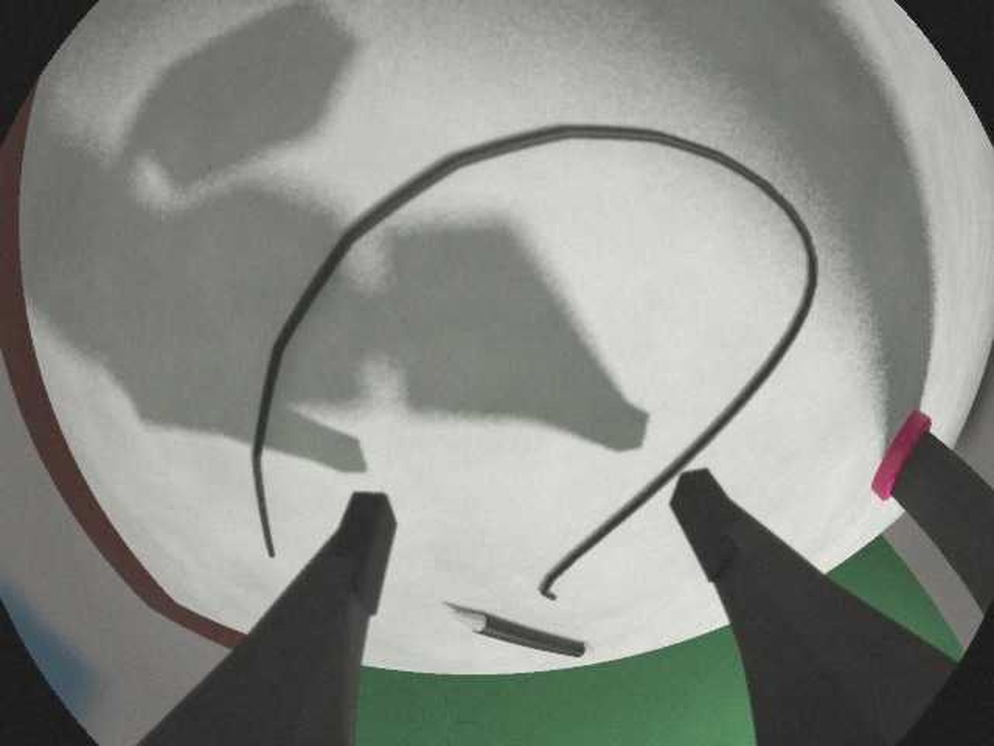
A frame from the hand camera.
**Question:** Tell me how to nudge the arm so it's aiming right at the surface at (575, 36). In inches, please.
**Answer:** right by 0.3, up by 4.5

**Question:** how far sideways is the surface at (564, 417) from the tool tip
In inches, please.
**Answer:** right by 0.3

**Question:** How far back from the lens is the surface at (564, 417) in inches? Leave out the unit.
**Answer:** 3.6

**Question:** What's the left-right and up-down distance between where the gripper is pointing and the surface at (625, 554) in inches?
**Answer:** right by 1.7, down by 2.3

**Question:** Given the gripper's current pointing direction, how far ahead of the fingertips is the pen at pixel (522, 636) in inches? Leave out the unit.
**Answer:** 0.4

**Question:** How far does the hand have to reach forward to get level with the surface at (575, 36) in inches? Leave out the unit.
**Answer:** 0.7

